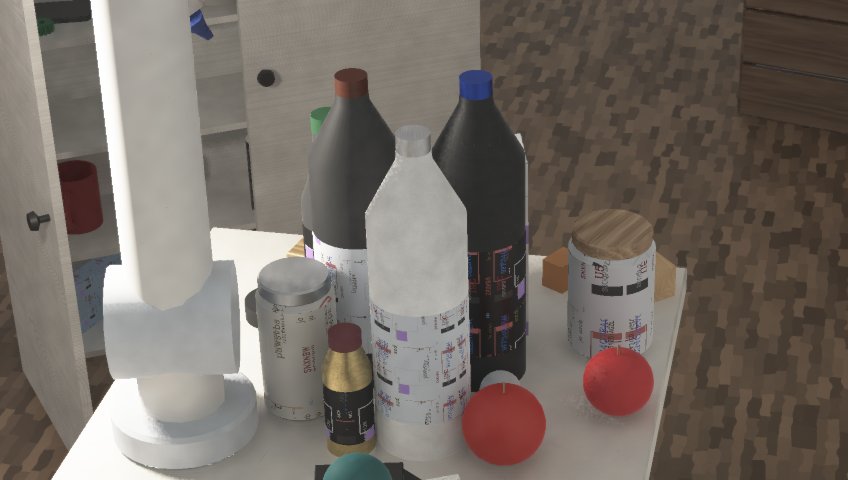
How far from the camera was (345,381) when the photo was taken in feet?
5.492

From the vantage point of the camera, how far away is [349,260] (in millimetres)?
1742

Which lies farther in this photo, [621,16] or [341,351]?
[621,16]

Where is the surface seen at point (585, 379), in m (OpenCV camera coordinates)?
(0.150, 0.129, 1.747)

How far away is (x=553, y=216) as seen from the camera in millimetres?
3425

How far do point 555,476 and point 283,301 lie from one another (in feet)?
0.951

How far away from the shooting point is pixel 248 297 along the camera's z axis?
1.928 m

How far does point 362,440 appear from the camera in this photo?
1.710 metres

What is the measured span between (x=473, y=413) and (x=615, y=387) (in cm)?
14.2

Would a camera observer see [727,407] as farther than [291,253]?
Yes

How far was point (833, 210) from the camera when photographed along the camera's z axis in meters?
3.413

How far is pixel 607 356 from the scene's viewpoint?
5.712 ft

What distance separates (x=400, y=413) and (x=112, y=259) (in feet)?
5.054

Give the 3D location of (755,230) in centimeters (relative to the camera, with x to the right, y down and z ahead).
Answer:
(59.0, -1.7, 335.9)

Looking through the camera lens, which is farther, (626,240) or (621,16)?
(621,16)

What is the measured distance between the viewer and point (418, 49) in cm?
297.4

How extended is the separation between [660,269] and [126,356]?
57.0 cm
